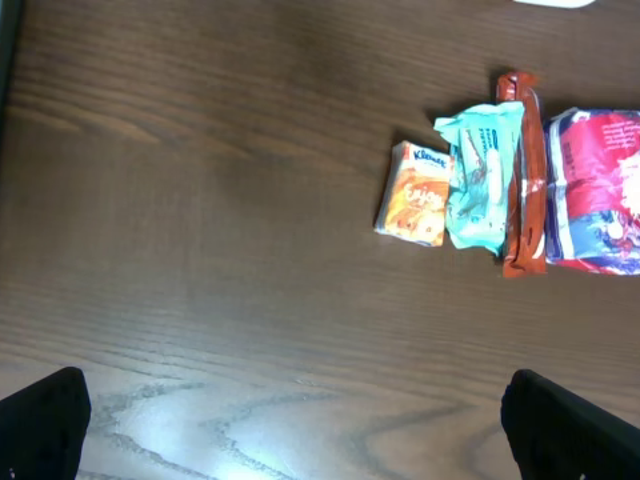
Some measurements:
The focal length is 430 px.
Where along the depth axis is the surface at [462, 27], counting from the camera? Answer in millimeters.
approximately 392 millimeters
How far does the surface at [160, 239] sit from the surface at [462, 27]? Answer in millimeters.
approximately 320 millimeters
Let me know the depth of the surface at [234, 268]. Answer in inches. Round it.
approximately 13 inches
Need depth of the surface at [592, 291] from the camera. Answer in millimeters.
approximately 402 millimeters
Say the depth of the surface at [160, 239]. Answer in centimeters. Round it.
approximately 33 centimeters
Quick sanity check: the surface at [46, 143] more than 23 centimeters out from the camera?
yes
